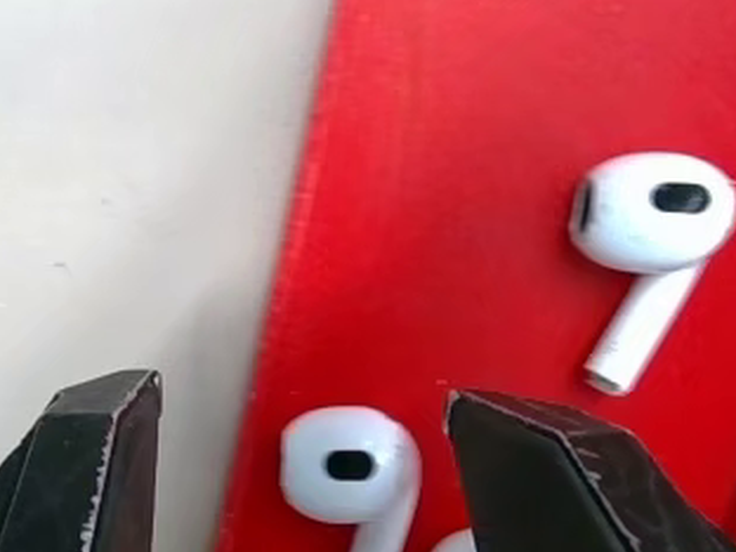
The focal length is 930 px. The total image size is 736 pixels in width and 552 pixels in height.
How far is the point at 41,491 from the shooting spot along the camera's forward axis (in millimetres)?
68

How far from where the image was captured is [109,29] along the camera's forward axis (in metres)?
0.116

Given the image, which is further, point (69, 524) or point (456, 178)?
point (456, 178)

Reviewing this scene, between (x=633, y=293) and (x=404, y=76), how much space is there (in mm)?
40

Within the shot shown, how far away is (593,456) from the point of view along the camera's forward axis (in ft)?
0.271

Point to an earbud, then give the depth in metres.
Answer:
(352, 487), 0.117 metres

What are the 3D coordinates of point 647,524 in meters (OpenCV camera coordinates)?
(0.021, 0.019, 0.073)

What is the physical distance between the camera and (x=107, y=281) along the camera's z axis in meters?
0.120

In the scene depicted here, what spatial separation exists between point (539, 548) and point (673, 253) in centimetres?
4.6

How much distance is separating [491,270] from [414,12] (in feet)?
0.112

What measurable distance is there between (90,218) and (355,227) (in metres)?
0.034

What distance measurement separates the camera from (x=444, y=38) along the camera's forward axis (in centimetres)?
12.1

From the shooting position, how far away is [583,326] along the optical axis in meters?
0.130

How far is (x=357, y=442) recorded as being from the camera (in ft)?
0.383

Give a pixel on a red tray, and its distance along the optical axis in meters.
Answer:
(489, 142), 0.124 meters

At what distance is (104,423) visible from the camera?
81mm

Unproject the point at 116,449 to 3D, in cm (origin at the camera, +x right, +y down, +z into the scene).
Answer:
(-2.1, 1.4, 7.5)

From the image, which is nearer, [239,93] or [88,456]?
[88,456]
